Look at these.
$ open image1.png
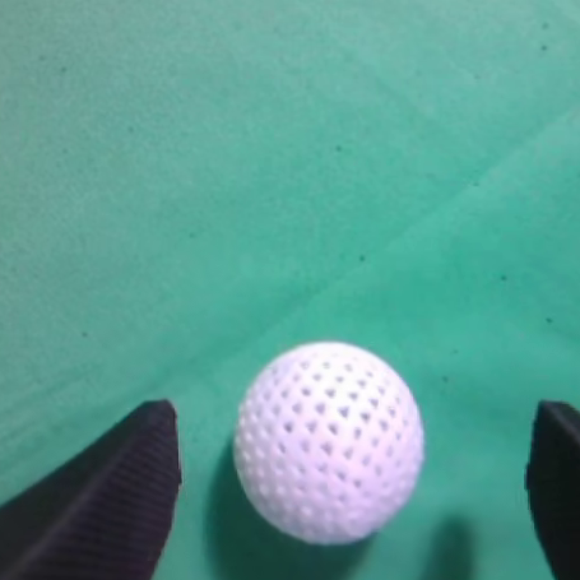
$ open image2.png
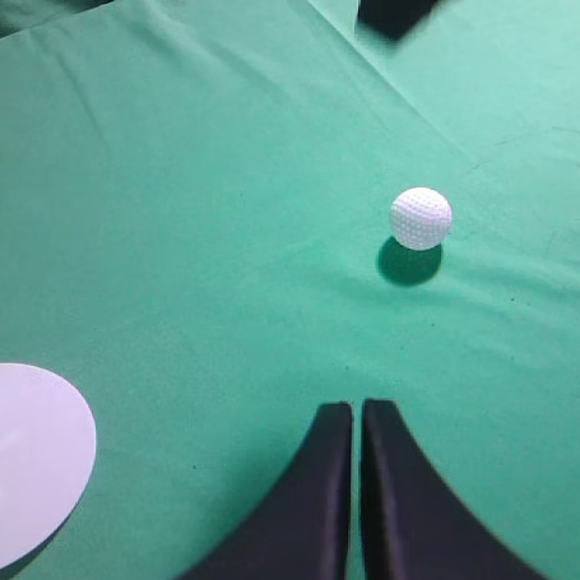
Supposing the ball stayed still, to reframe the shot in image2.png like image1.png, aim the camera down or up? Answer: Up.
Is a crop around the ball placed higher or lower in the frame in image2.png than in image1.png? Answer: Higher.
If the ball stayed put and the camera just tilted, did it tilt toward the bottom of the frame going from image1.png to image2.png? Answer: Yes.
